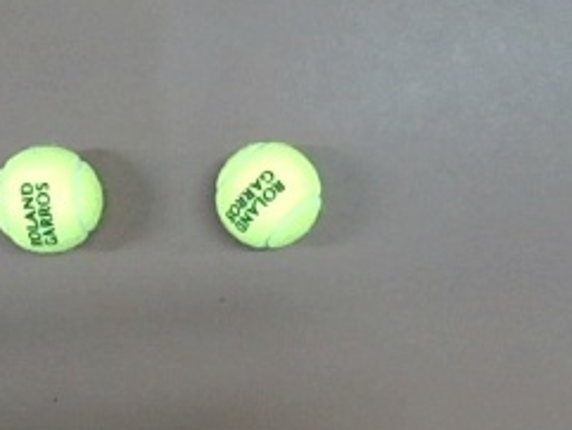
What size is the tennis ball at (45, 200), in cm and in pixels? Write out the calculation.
Physical span ≈ 6.7 cm
Edges: (9, 237), (85, 161)
Span in pixels = √((85 - 9)² + (237 - 161)²) = 107 px
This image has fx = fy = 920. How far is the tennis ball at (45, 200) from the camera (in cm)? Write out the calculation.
Distance = focal length × physical span / span in pixels = 920 × 6.7 / 107 = 57.6 cm
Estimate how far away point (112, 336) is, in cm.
64.2
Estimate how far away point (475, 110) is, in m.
0.624
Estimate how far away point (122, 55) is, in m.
0.615
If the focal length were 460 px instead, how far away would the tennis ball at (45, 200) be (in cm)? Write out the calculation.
Distance = focal length × physical span / span in pixels = 460 × 6.7 / 107 = 28.8 cm
